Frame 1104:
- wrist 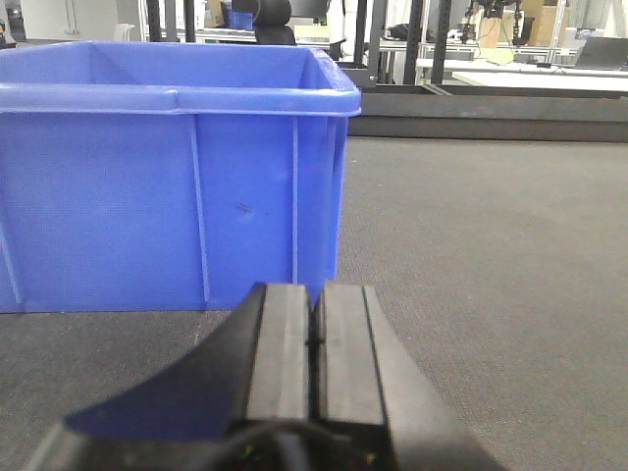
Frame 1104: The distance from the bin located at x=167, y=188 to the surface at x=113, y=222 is 0.046 m.
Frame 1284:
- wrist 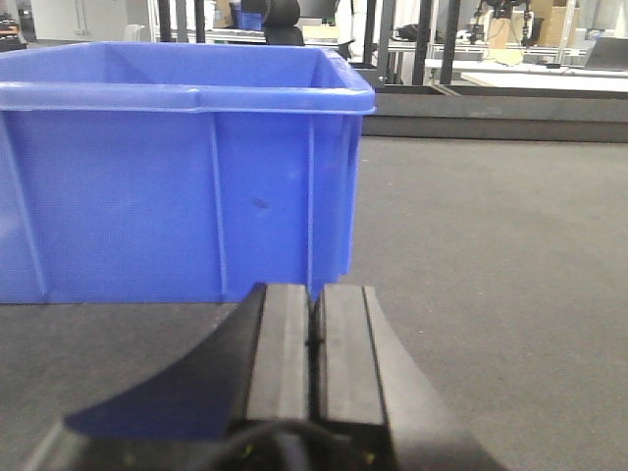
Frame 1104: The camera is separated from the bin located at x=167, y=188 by 0.329 m.
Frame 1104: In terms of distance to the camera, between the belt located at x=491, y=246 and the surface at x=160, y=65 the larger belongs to the surface at x=160, y=65.
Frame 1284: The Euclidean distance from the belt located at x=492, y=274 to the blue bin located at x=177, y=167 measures 0.304 m.
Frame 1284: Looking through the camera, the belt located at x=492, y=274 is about 0.456 m away.
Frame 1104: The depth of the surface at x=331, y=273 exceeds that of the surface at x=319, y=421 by 0.317 m.
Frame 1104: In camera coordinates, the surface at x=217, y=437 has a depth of 0.066 m.
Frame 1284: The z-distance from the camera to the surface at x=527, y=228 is 0.572 m.
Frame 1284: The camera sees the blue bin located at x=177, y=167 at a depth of 0.335 m.
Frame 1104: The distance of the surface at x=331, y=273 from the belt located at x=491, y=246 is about 0.220 m.
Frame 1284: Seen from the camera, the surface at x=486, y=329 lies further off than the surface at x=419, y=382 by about 0.290 m.
